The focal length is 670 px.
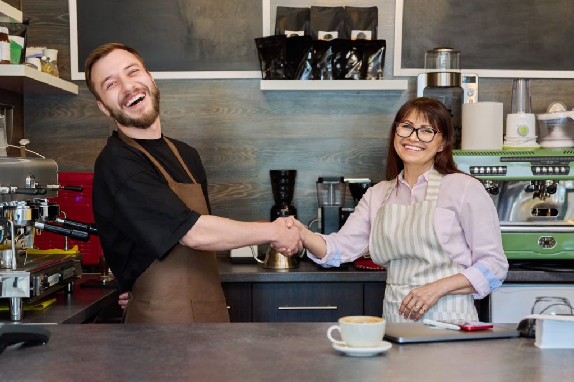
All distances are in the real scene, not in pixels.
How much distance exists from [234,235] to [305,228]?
48 centimetres

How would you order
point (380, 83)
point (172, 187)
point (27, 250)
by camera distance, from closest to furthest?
point (172, 187), point (27, 250), point (380, 83)

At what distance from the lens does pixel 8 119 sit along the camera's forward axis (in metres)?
2.55

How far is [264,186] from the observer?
341 centimetres

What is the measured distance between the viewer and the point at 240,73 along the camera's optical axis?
11.0 ft

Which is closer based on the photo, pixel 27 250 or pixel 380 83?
pixel 27 250

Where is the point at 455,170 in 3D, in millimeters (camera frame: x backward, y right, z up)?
(-2307, 580, 70)

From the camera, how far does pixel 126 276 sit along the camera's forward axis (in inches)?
82.3

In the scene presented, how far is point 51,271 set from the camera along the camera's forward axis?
2260 millimetres

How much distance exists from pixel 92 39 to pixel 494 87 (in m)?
2.04

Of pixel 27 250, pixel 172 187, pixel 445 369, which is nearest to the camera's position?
pixel 445 369

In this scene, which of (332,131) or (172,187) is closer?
(172,187)

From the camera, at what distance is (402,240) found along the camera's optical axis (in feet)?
7.31

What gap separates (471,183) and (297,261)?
37.7 inches

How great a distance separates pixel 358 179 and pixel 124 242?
1.41 meters

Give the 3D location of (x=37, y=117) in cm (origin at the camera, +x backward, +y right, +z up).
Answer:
(-341, -127, 38)

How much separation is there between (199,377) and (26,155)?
2338mm

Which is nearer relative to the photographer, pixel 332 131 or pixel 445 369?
pixel 445 369

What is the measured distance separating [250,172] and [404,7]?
1.13 metres

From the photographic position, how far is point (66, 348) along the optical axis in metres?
1.44

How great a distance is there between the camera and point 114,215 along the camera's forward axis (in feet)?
6.69

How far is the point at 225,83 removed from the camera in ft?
11.1

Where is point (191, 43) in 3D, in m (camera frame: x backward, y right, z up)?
(-3.35, -0.48, 0.74)
